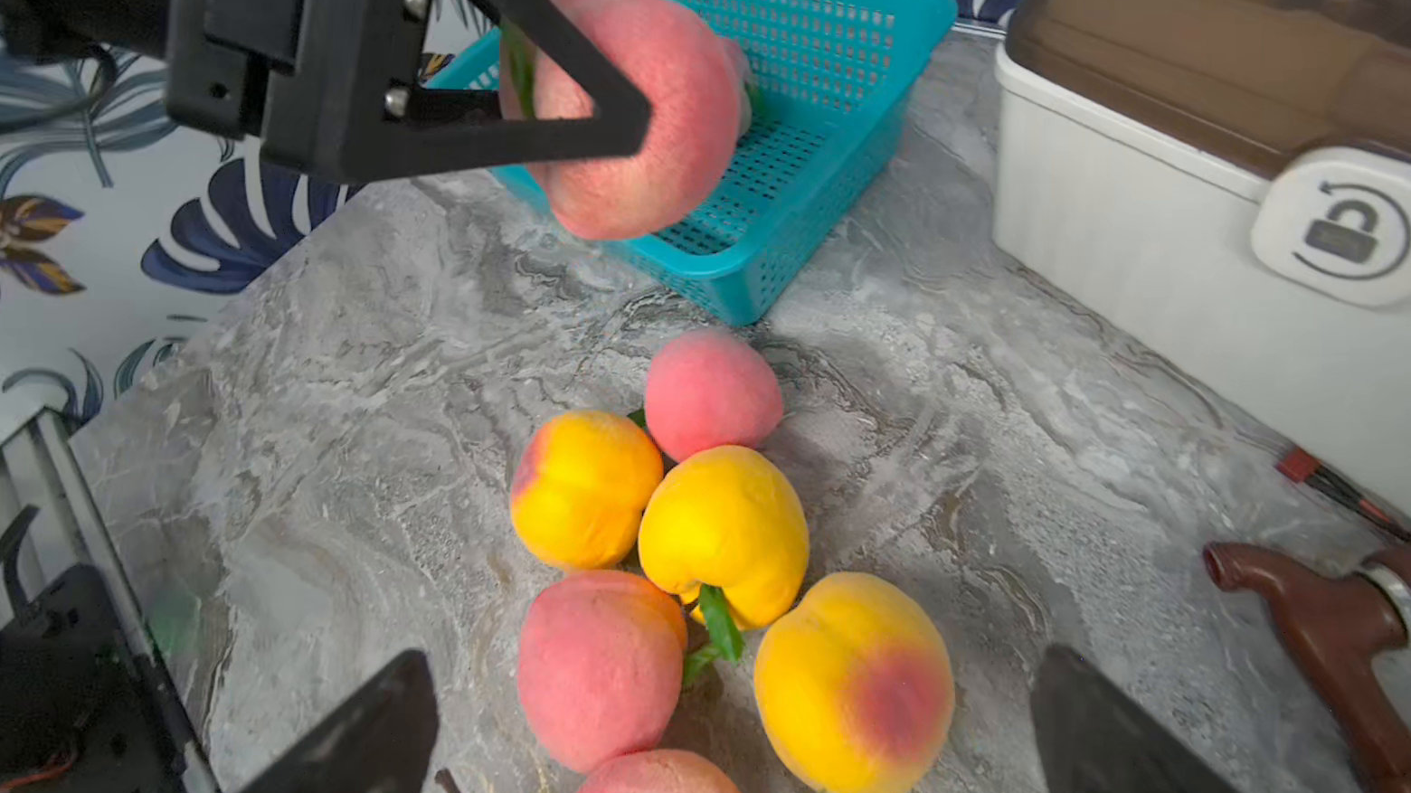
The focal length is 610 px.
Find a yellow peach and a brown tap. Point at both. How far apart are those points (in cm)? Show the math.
Yellow peach: pixel (854, 692), depth ≈ 22.4 cm
Brown tap: pixel (1364, 635), depth ≈ 23.9 cm
Offset across the image ≈ 20.5 cm
Depth offset = 23.9 − 22.4 = 1.5 cm
Distance = √(offset across the image² + depth offset²) = √(20.5² + 1.5²) = 20.6 cm
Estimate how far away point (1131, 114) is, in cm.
25.8
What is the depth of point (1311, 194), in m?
0.211
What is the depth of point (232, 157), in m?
0.577
